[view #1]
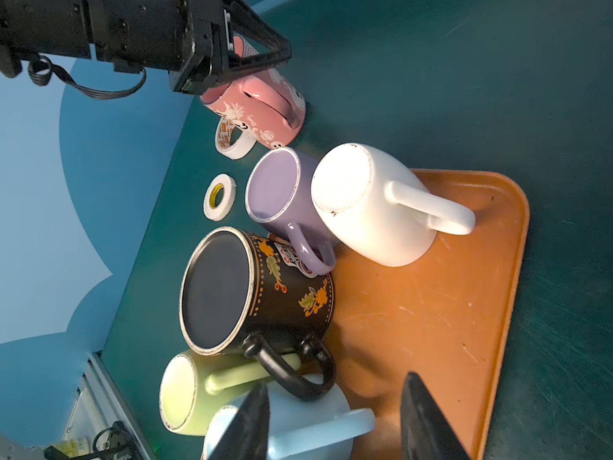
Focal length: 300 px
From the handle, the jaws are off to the left as seen in the photo.
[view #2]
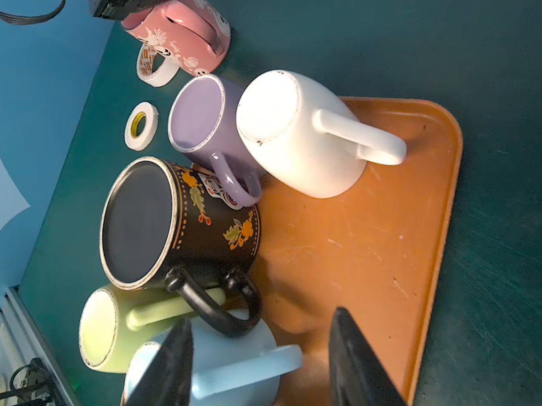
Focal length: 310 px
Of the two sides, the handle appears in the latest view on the right.
